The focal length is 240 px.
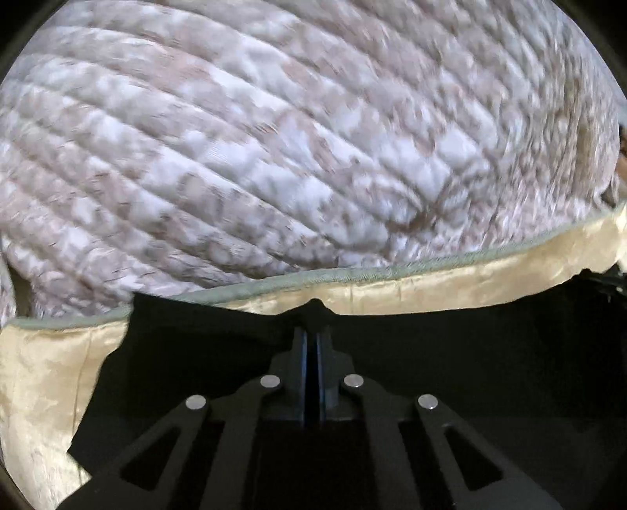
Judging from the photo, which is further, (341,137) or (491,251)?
(491,251)

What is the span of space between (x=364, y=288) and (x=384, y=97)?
137mm

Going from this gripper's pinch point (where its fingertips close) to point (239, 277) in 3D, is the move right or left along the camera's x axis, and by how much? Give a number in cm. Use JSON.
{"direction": "left", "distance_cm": 5.4}

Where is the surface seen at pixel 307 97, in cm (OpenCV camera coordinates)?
(-0.2, -11.5, 13.1)

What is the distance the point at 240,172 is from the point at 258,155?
16 millimetres

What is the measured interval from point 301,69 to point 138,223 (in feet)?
0.53

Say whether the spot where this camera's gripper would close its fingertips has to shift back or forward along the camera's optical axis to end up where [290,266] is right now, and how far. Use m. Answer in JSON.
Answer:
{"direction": "forward", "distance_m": 0.054}

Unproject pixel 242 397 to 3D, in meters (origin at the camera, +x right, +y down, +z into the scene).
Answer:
(-0.022, 0.043, 0.070)

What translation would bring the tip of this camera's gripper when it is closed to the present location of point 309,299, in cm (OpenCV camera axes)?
(0.0, -1.6, 2.2)

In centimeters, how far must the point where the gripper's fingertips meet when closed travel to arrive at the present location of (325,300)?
2.8

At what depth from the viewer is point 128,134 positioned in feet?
0.37

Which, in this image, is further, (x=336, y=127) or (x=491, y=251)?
(x=491, y=251)

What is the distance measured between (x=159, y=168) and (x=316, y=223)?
4.74 inches

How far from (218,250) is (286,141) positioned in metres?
0.09

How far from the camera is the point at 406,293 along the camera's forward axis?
6.15 inches

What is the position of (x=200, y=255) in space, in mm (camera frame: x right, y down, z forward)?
(-83, -10, 170)

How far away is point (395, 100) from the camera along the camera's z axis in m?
0.13

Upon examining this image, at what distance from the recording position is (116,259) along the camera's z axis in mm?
154

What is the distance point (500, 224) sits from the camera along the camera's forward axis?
0.721 feet

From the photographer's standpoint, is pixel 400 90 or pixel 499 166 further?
pixel 499 166

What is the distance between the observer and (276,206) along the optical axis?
0.16 m

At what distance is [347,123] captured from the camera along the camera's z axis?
0.14 metres

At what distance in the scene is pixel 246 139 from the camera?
0.14 m

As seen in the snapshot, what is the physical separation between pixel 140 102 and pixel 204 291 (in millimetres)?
152

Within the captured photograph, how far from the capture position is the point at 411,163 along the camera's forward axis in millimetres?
154
